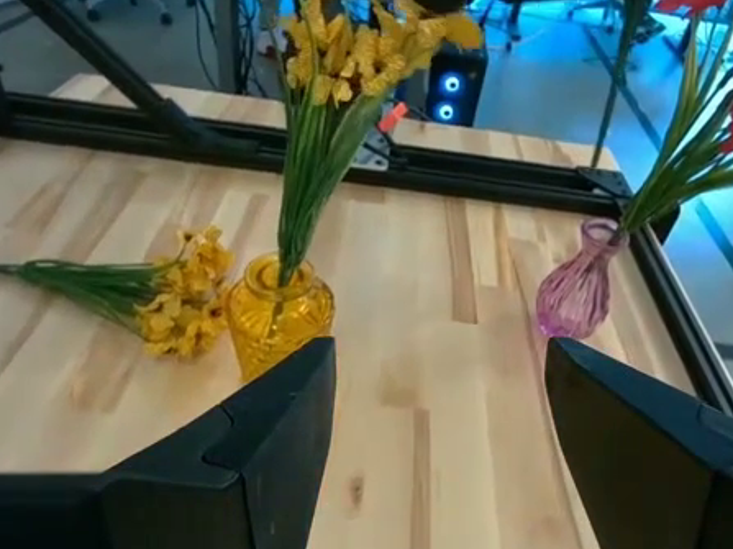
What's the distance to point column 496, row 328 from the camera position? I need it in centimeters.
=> about 46.6 cm
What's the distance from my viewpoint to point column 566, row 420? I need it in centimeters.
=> about 9.5 cm
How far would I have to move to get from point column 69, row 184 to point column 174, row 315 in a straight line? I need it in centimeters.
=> about 25.8 cm
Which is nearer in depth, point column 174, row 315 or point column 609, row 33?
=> point column 174, row 315
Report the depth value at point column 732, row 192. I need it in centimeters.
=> about 241.8 cm
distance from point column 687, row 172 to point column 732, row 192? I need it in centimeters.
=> about 264.6 cm
